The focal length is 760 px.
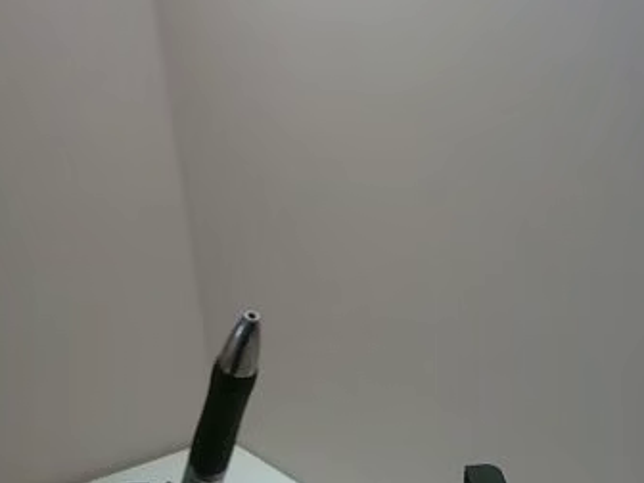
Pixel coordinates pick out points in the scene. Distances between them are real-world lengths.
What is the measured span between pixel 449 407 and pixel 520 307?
0.13 metres

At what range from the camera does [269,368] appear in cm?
88.1

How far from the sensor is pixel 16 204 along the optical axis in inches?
33.58

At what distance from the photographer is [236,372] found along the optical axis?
184 millimetres

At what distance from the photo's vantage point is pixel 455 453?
63.2 centimetres

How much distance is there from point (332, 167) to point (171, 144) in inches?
13.17

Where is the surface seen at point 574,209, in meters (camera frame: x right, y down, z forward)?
(0.157, -0.019, 0.478)

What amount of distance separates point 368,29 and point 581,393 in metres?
0.32

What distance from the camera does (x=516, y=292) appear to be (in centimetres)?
53.6

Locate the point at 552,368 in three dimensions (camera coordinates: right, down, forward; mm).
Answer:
(158, 88, 522)

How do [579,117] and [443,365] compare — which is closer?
[579,117]

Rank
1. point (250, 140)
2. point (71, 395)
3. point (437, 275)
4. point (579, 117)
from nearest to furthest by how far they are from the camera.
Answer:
point (579, 117), point (437, 275), point (250, 140), point (71, 395)

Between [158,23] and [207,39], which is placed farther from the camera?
[158,23]

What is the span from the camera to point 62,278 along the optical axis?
894 mm

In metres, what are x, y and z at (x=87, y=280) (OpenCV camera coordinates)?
(-0.287, 0.048, 0.911)

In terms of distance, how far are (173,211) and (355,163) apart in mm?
375

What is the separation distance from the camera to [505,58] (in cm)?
50.3

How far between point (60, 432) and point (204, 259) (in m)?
0.28

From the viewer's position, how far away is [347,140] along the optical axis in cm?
66.5

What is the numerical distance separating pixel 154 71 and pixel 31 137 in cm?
17.1

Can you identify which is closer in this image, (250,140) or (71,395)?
(250,140)

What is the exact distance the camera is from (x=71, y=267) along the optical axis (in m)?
0.90

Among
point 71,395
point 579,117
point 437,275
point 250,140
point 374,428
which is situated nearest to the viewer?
point 579,117
